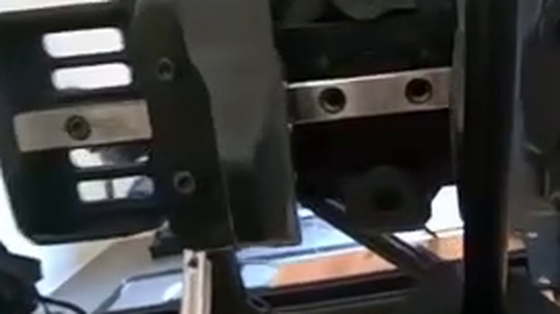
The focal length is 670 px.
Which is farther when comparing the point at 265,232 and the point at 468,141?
the point at 265,232

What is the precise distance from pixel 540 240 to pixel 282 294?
272 mm

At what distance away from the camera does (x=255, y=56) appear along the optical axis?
0.137 meters

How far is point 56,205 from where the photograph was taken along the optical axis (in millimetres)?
177

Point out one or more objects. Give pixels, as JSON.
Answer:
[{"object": "thin dark makeup brush", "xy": [472, 9]}]

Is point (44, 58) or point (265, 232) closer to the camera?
point (265, 232)

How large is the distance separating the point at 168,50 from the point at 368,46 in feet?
0.145

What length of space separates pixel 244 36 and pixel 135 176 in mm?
58

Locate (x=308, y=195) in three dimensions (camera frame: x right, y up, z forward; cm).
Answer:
(0.8, -1.0, 16.8)

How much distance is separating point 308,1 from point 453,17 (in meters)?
0.033

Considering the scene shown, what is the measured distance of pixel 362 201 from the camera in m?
0.161

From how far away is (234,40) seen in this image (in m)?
0.138

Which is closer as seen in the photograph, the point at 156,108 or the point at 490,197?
the point at 490,197

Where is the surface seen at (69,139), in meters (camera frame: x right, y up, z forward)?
(-0.048, 0.004, 0.167)

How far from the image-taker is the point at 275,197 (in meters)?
0.141

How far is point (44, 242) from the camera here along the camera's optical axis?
17.7 cm

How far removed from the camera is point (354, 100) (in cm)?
15.3

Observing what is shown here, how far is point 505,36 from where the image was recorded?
0.250ft
